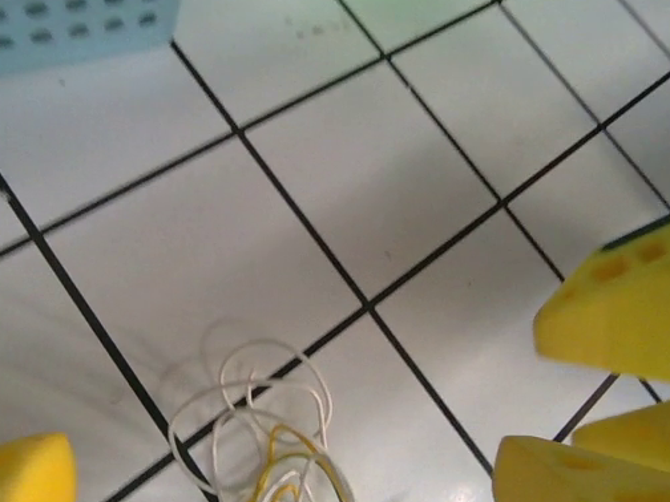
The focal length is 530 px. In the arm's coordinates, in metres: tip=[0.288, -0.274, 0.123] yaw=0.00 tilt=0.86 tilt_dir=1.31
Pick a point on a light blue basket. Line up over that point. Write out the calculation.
Light blue basket: at (99, 1)
Where the gripper would land: (195, 464)
Offset right in the image ≈ -0.052 m
Offset up in the image ≈ 0.166 m
Image right, in the arm's axes = (cos(yaw), sin(yaw)) = (cos(0.00), sin(0.00)) = (1.000, 0.000)
Image up, in the arm's axes = (-sin(yaw), cos(yaw)) = (0.000, 1.000)
Move = offset right × image right + offset up × image up = -0.052 × (1.000, 0.000) + 0.166 × (0.000, 1.000) = (-0.052, 0.166) m
Goal = tip + move = (0.288, -0.274) + (-0.052, 0.166) = (0.236, -0.108) m
Length of the move = √((-0.052)² + 0.166²) = 0.174 m
Lined up already (within 0.02 m)? 0.174 ≥ 0.02, so no
